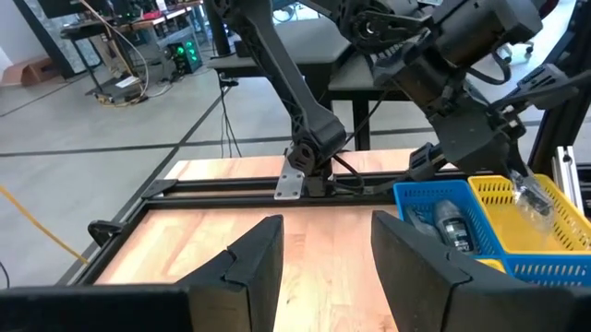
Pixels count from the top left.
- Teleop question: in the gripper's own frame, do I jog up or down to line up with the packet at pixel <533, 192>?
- Down.
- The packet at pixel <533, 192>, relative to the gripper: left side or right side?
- Right.
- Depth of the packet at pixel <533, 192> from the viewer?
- 0.332 metres.
